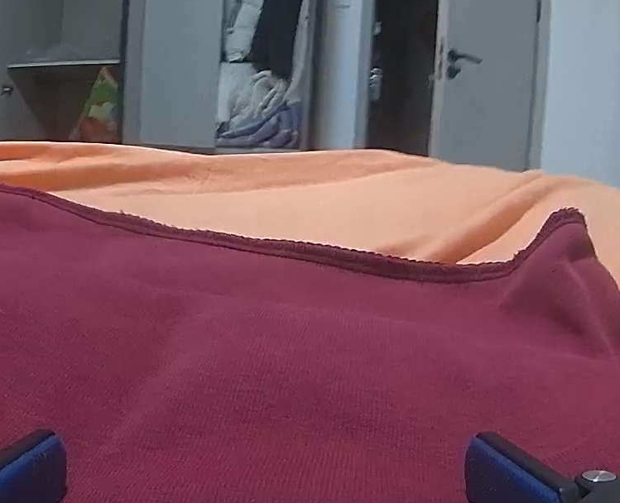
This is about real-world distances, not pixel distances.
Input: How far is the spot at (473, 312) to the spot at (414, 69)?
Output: 3.00 metres
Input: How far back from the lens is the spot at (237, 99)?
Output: 2.91 metres
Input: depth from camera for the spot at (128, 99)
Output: 2.66 metres
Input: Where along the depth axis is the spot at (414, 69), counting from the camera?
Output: 3.07 metres
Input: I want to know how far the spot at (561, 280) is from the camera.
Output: 0.25 metres
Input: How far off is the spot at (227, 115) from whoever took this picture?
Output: 2.91 metres
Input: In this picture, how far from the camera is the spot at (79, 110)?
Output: 3.61 metres
